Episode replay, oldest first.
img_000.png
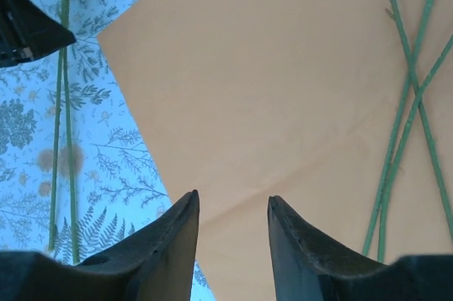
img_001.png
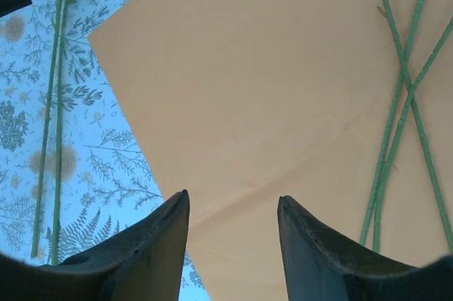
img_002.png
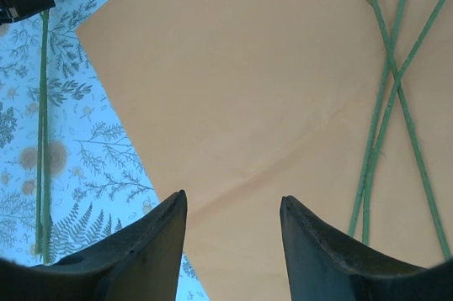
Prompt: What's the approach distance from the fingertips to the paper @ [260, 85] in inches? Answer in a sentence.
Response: The approach-axis offset between the TCP and the paper @ [260, 85] is 7.8 inches.

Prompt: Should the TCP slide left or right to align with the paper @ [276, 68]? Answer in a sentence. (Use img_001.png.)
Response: In the photo, the paper @ [276, 68] is found to the right of the gripper.

